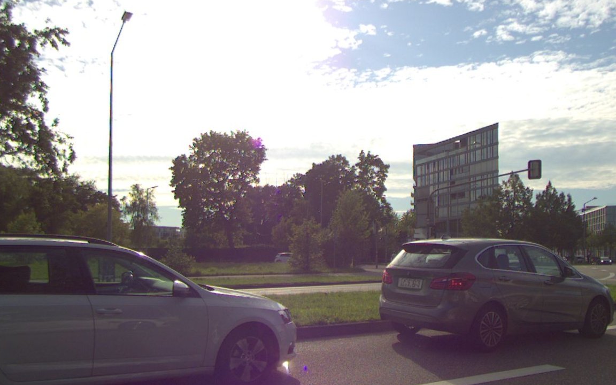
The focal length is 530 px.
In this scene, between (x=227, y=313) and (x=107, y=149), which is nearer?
(x=227, y=313)

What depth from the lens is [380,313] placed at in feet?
26.6

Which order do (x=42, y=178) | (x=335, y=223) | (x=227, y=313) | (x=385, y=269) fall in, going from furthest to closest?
(x=335, y=223) > (x=42, y=178) > (x=385, y=269) > (x=227, y=313)

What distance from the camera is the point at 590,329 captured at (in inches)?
343

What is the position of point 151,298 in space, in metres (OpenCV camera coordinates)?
(-1.43, 0.93, 4.70)

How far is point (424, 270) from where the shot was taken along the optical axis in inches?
295

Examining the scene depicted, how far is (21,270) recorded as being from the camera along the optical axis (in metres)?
4.61

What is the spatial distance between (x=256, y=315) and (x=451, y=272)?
325cm

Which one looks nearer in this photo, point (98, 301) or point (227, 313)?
point (98, 301)

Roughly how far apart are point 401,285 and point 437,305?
717 mm

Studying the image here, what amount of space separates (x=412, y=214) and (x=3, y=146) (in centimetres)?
2437

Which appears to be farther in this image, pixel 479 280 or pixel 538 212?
pixel 538 212

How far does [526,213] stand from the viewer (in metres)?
79.8

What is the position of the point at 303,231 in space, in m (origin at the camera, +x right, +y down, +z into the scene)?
(-0.33, 2.61, 36.32)

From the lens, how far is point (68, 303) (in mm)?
4277

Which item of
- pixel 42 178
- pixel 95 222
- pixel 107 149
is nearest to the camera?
pixel 42 178

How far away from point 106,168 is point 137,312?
18.5 m

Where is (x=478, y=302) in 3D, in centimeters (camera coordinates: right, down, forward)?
(238, 149, 739)

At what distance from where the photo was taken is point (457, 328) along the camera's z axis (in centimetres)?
715

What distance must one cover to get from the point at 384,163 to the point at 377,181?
5.62m

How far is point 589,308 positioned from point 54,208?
8143cm

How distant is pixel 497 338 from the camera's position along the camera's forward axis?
316 inches

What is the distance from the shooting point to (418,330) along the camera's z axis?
8.58m
